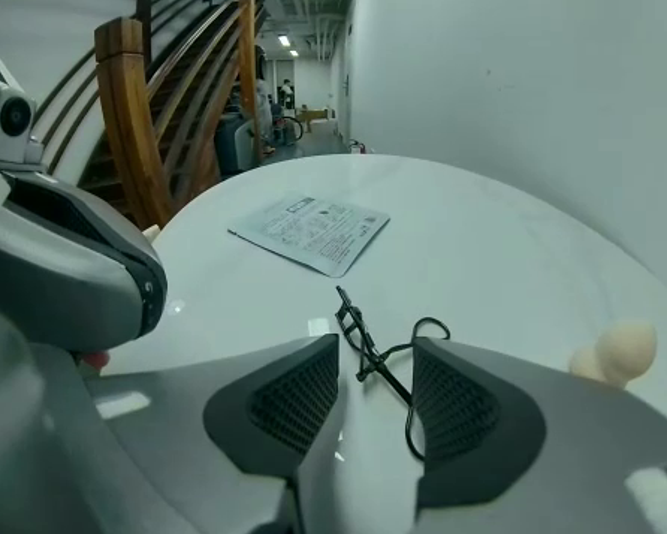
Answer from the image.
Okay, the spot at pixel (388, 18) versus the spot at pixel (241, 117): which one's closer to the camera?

spot at pixel (388, 18)

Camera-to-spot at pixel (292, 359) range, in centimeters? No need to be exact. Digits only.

9

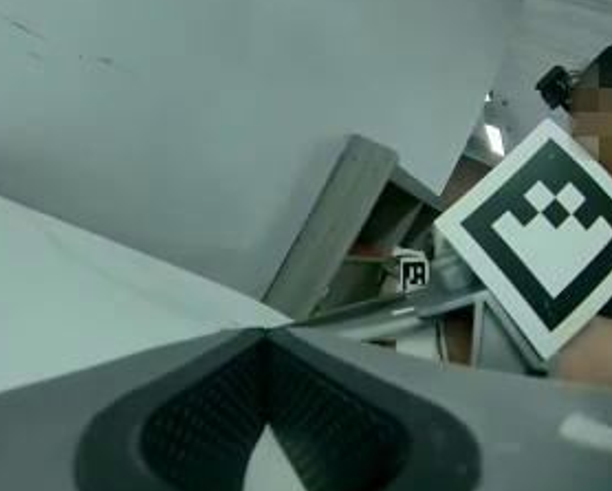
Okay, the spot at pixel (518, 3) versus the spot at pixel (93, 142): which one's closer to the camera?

spot at pixel (93, 142)

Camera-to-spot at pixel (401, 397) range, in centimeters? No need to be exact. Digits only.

8

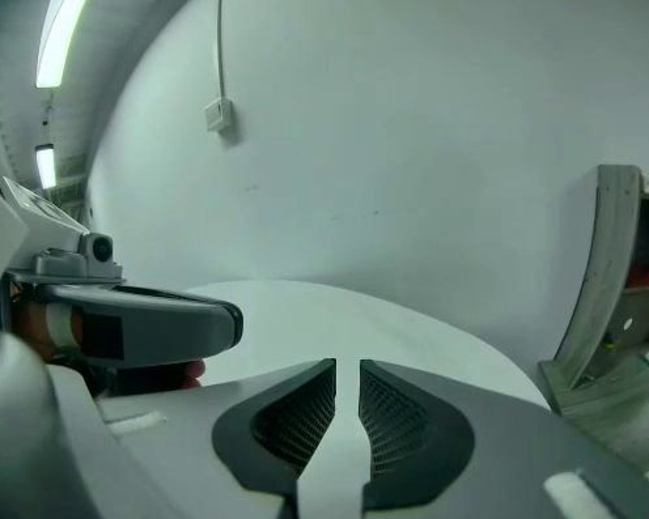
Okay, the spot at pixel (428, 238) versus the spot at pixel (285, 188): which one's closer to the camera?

spot at pixel (428, 238)

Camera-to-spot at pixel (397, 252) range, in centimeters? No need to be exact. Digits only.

47

